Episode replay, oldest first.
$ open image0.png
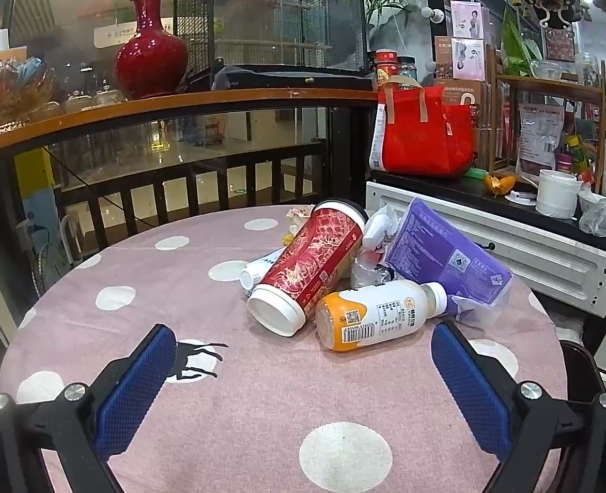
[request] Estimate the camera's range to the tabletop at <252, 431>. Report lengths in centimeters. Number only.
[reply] 22.6
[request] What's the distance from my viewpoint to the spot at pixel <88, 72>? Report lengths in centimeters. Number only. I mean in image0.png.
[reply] 105.9
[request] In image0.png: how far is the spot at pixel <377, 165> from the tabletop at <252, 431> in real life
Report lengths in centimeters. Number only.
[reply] 83.9
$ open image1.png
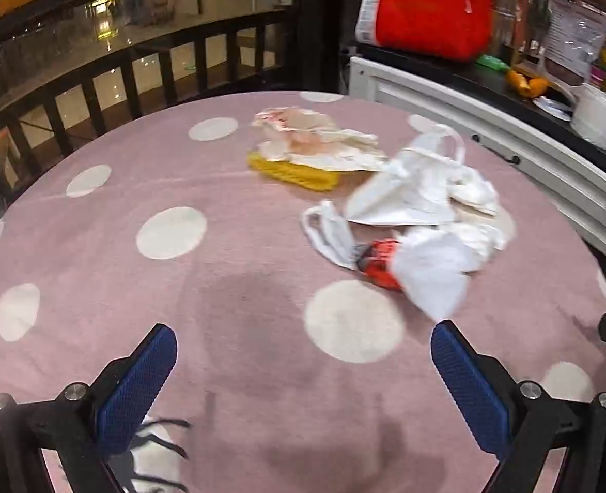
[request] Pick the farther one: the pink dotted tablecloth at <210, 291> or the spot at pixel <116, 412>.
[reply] pink dotted tablecloth at <210, 291>
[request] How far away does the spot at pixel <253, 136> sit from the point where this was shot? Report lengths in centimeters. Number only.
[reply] 39.1
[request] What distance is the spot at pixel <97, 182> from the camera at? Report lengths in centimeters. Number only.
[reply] 33.5
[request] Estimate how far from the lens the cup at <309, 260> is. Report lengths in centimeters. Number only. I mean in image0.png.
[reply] 33.8
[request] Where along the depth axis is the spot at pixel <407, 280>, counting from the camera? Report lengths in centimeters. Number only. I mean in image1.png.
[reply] 20.2
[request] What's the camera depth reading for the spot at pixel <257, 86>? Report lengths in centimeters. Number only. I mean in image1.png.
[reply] 118.6
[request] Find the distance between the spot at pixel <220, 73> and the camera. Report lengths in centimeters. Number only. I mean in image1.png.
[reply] 107.1
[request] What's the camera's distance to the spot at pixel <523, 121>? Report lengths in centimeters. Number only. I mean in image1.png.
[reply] 45.6
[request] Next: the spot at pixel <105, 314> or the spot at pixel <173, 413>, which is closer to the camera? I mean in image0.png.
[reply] spot at pixel <173, 413>
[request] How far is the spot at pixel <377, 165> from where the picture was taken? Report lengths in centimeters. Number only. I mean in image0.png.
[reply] 91.8
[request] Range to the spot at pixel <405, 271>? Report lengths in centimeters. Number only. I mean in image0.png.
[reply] 38.1
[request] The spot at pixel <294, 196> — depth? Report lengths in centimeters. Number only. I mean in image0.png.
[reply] 158.3
